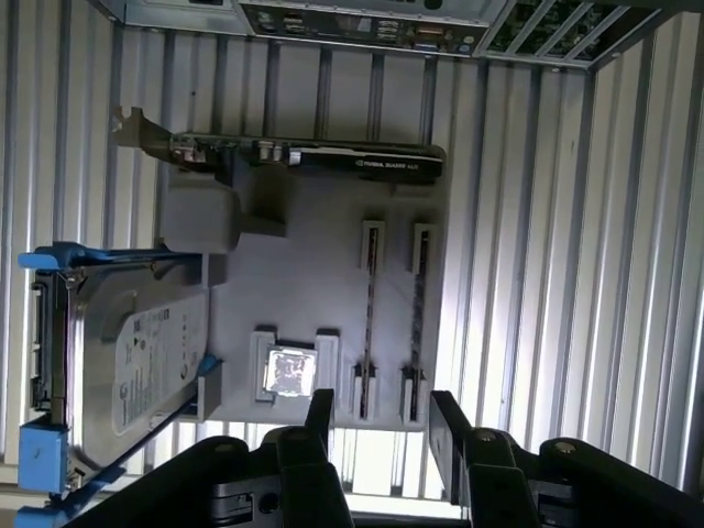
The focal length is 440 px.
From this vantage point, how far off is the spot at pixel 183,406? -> Approximately 29.1 centimetres.
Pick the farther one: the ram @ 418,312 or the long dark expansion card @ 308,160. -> The ram.
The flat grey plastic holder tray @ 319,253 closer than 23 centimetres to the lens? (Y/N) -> N.
